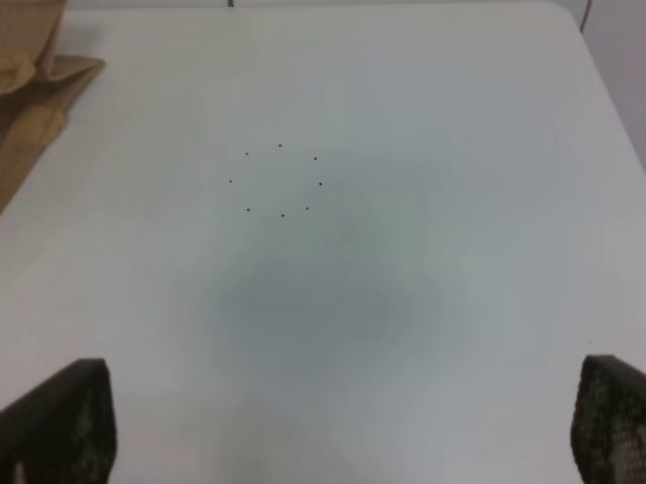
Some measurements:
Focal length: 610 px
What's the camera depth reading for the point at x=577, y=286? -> The point at x=577, y=286 has a depth from the camera of 41.2 centimeters.
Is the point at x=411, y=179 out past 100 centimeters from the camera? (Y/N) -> N.
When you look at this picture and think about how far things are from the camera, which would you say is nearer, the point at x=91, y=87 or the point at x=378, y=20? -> Weighing the point at x=91, y=87 against the point at x=378, y=20 for camera distance, the nearer is the point at x=91, y=87.
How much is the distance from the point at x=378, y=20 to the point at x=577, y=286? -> In the real scene, the point at x=378, y=20 and the point at x=577, y=286 are separated by 35.0 centimeters, point to point.
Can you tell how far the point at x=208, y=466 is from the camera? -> The point at x=208, y=466 appears at a camera distance of 33.0 centimeters.
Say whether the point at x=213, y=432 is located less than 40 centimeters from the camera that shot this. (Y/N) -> Y.
